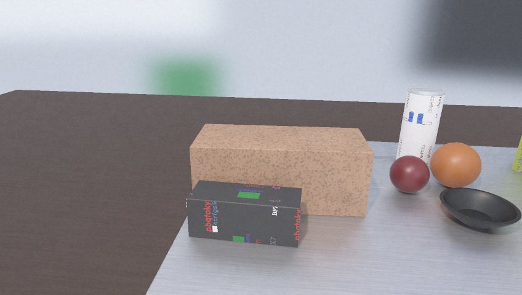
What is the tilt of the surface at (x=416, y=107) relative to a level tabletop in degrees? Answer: 90°.
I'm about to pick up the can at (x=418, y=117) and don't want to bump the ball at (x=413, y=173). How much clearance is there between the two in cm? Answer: 3 cm.
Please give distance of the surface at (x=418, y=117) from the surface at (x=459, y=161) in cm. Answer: 9 cm.
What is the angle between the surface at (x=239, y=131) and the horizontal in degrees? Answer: 0°.
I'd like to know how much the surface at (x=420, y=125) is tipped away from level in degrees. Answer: 90°.
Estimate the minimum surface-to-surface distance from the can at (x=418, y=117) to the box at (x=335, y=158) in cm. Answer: 10 cm.
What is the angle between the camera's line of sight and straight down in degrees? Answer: 68°.
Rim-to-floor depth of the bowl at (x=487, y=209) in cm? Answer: 2 cm.
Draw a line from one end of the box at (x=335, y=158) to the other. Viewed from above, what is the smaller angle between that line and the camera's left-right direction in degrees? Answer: 3°.
